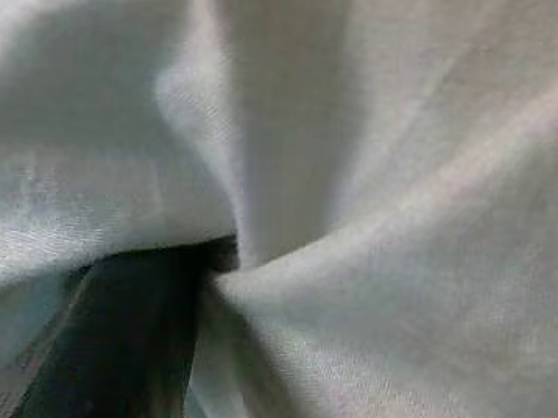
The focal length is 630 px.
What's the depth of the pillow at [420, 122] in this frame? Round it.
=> 6 centimeters
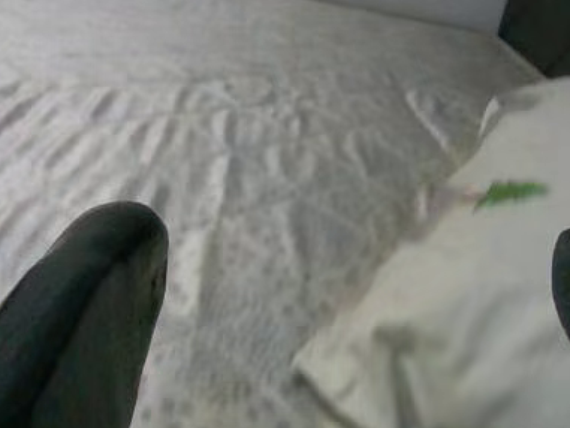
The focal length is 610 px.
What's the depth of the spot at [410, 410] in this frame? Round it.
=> 32 centimeters
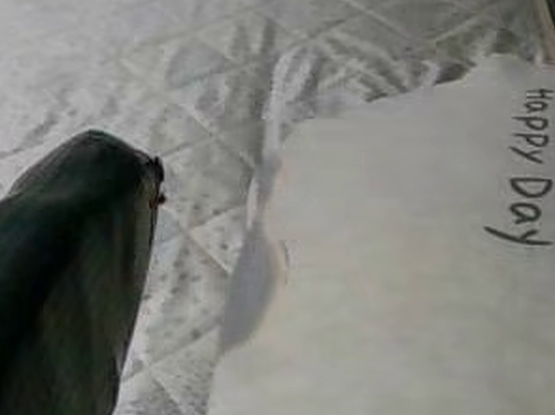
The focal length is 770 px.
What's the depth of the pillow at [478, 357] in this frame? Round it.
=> 33 centimeters
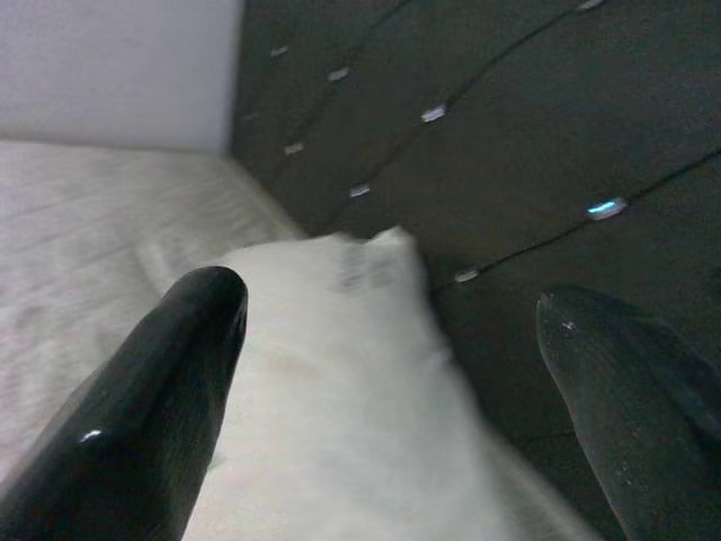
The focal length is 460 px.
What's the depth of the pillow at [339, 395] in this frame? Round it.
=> 40 centimeters
